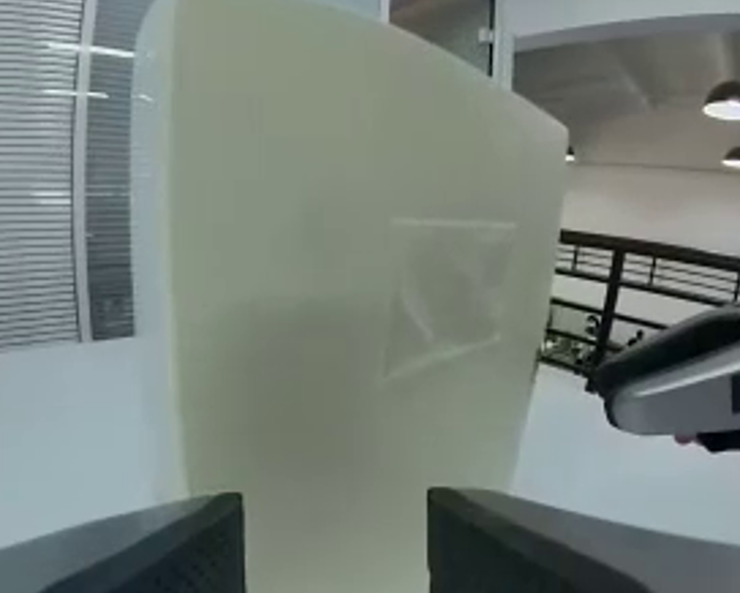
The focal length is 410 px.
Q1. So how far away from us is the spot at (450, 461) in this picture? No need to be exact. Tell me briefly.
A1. Somewhere near 21 cm.

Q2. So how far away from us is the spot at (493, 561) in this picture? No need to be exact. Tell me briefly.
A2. Somewhere near 7 cm.

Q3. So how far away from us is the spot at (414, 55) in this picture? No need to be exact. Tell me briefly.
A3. Somewhere near 13 cm.

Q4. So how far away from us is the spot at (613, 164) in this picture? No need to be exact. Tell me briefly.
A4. Somewhere near 423 cm.

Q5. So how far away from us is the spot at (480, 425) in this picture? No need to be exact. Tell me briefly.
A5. Somewhere near 22 cm.

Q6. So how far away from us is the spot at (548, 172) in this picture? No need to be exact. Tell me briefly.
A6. Somewhere near 22 cm.

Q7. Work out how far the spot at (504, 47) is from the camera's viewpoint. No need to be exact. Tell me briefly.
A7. 213 cm or so.

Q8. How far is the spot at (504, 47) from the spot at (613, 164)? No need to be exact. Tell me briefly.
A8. Around 289 cm, point to point.

